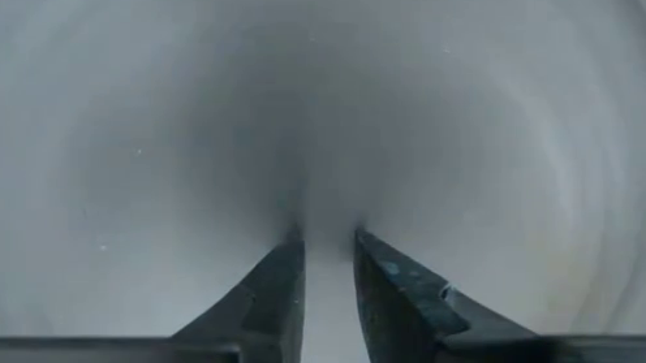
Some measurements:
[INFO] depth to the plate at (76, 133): 95 millimeters
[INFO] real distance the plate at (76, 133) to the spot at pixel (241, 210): 43 millimeters
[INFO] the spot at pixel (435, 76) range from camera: 101 millimeters
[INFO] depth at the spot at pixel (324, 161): 105 millimeters
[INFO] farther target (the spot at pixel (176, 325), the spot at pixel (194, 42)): the spot at pixel (176, 325)
